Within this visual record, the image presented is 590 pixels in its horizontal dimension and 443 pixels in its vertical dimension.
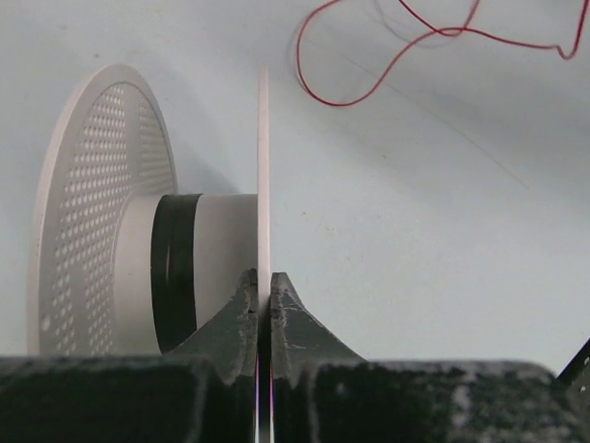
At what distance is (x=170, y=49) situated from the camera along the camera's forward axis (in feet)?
1.28

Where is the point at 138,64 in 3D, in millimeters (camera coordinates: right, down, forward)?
(-143, -143, 388)

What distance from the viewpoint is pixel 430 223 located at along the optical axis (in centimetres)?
33.4

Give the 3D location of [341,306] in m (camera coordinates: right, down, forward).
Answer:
(0.034, 0.062, 0.322)

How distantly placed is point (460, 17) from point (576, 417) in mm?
412

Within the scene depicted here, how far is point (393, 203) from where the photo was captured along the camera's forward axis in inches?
13.38

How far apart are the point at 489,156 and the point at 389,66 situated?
0.11m

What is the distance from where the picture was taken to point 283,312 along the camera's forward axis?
0.10m

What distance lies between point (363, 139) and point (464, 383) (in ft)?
1.09

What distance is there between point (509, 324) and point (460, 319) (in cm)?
3.4

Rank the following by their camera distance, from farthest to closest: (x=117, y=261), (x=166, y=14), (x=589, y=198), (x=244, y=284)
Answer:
(x=166, y=14) > (x=589, y=198) > (x=117, y=261) > (x=244, y=284)

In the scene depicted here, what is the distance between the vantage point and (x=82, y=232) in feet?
0.48

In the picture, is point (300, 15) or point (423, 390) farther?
point (300, 15)

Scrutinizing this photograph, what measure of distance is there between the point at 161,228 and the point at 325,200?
18.5 cm

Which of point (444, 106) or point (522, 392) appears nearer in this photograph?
point (522, 392)

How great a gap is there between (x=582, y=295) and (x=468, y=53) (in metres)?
0.21

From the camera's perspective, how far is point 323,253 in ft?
1.09

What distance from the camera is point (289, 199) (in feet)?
1.13

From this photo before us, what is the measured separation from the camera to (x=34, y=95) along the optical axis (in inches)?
15.23

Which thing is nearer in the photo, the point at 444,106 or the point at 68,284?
the point at 68,284

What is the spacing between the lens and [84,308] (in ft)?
0.48

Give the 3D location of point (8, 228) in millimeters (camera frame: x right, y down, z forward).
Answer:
(-243, 6, 353)

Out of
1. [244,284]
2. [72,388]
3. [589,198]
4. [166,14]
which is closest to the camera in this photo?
[72,388]
